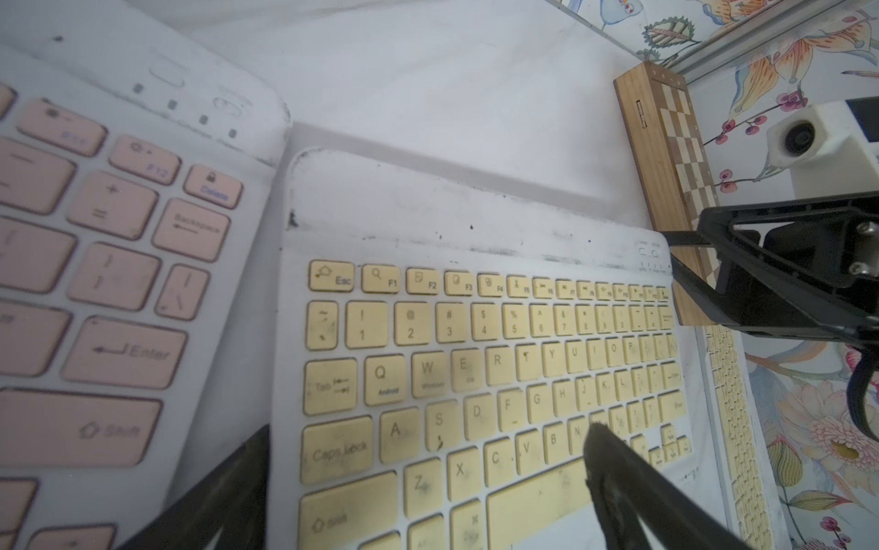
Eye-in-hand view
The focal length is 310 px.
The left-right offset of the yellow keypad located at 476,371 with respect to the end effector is 1.6 cm right.
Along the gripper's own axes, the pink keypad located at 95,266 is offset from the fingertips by 8.6 cm left, 5.4 cm up and 0.7 cm forward.
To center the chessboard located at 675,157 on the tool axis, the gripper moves 22.6 cm right and 4.4 cm up.
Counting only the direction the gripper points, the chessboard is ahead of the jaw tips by 24.0 cm.
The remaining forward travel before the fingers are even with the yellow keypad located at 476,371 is 3.1 cm.
